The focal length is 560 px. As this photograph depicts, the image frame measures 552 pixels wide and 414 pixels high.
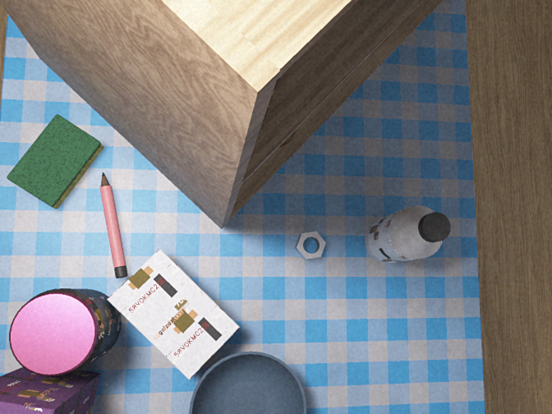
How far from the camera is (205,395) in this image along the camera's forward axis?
2.125 ft

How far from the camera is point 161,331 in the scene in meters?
0.61

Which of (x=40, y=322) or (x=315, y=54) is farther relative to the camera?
(x=40, y=322)

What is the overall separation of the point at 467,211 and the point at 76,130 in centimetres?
49.9

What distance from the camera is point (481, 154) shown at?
153.1 centimetres

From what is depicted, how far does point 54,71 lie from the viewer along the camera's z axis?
68.5 centimetres

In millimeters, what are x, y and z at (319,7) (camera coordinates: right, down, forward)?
(18, -79, 224)

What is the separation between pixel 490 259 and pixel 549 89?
53.6 centimetres

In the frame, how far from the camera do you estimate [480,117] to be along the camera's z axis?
60.89 inches

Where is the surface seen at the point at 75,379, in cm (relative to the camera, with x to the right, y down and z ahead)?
(-20.4, 17.7, 59.1)

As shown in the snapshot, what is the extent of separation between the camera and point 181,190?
0.69 m

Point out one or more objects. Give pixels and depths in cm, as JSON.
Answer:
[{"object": "box", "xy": [173, 314], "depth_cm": 61.2}, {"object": "sponge", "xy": [56, 162], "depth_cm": 65.9}, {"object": "nut", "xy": [318, 241], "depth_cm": 69.5}, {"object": "marker", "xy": [112, 228], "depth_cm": 66.8}]

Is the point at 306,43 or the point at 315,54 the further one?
the point at 315,54

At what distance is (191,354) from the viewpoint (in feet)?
1.99

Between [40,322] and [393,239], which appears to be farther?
[393,239]

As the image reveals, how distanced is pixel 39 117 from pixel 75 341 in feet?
0.97

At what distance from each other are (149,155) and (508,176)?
1187 millimetres

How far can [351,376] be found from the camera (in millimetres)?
690
